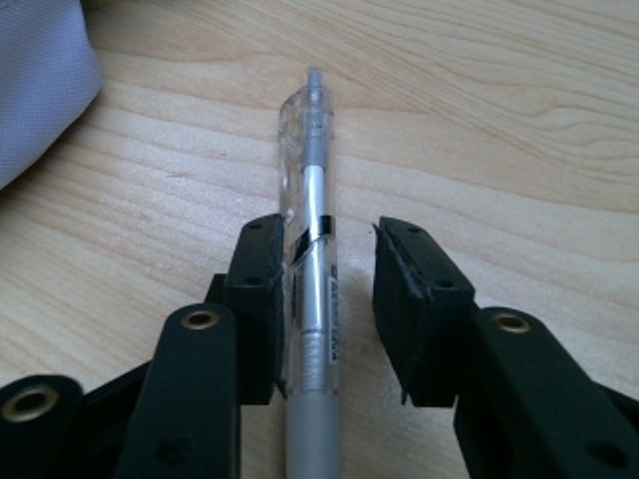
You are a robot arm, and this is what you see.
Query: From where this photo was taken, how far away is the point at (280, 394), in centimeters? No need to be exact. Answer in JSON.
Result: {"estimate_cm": 9}
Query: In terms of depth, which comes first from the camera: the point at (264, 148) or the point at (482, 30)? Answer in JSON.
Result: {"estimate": "point at (264, 148)"}
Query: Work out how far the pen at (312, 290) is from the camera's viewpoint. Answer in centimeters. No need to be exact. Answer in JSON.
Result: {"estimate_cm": 9}
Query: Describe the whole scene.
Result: A black gripper with two open jaws reaches over a surface with a light wood grain. A transparent pen with a grey grip lies between the jaws, closer to the left one. Part of a pale bluish-grey item that looks like fabric is visible in the upper left corner.
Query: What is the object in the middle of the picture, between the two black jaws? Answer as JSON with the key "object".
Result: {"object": "pen"}
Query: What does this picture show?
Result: A clear and grey pen lies on a light wooden surface between the open black jaws of a gripper.
